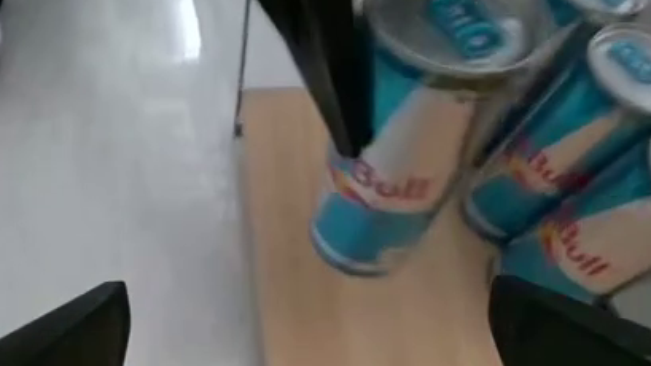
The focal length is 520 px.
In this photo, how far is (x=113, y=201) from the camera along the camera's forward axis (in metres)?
0.355

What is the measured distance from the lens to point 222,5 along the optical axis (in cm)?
48.0

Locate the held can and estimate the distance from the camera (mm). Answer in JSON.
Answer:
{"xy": [395, 128], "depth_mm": 168}

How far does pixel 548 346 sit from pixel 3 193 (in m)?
0.363

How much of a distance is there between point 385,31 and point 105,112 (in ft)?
0.998

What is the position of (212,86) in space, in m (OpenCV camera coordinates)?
(-0.095, -0.080, 0.428)

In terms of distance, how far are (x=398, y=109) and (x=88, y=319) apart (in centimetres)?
11.3

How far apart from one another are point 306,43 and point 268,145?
0.188 m

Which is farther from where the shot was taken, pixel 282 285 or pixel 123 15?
pixel 123 15

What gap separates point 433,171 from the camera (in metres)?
0.179

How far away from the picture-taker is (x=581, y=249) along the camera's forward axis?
0.263 metres

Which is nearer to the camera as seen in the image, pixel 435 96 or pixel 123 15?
pixel 435 96

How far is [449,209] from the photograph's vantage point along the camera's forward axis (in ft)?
1.166

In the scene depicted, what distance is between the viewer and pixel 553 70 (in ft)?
0.928

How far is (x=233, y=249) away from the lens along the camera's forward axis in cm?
35.6

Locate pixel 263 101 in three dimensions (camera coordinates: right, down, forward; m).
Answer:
(-0.045, -0.058, 0.371)

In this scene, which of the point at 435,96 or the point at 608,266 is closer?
the point at 435,96

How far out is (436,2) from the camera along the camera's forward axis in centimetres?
16.5
